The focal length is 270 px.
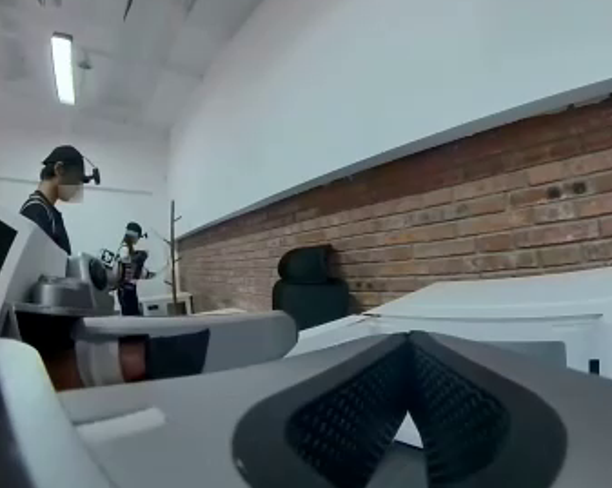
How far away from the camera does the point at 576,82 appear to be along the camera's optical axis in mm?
348

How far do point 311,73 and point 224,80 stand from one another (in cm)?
141.1

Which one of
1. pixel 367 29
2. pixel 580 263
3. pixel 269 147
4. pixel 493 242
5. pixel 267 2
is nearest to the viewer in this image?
pixel 580 263

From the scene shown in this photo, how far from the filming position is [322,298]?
116.5 centimetres

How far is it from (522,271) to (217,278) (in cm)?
254.4

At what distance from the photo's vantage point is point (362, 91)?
0.921 meters

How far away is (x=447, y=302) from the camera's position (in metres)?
0.404

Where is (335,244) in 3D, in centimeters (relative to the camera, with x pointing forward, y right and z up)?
(128.5, 13.0, -0.1)

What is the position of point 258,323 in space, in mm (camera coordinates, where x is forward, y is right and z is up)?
(140, -24, -38)

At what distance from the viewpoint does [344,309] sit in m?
1.074

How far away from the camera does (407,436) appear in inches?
16.27

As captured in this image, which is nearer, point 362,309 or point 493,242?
point 493,242

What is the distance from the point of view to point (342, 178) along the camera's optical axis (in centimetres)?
122.0

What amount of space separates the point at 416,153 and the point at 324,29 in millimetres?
813

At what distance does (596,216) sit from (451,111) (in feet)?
1.670

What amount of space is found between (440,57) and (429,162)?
0.357 metres

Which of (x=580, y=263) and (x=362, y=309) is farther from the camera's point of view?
(x=362, y=309)

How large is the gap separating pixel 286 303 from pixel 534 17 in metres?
1.468

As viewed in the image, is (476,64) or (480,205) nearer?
(476,64)

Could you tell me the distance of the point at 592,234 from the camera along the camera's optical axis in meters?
0.444

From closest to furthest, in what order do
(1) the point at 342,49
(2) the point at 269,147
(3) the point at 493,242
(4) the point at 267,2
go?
(3) the point at 493,242
(1) the point at 342,49
(2) the point at 269,147
(4) the point at 267,2

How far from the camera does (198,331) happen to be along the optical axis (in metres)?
0.126

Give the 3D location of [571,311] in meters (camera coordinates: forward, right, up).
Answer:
(0.211, 0.282, -0.091)
